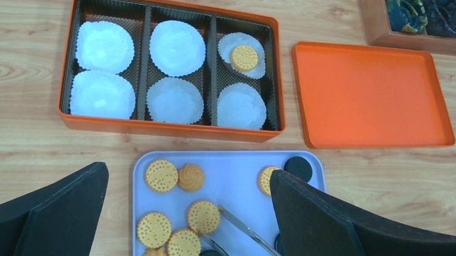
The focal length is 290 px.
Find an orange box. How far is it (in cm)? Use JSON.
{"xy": [134, 10], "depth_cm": 44.1}
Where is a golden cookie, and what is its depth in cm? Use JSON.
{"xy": [153, 224], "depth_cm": 38.9}
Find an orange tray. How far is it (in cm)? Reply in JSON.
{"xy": [373, 104], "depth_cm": 53.8}
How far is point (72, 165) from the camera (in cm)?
39.8
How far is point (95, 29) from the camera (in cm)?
42.8
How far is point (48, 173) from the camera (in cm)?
38.9
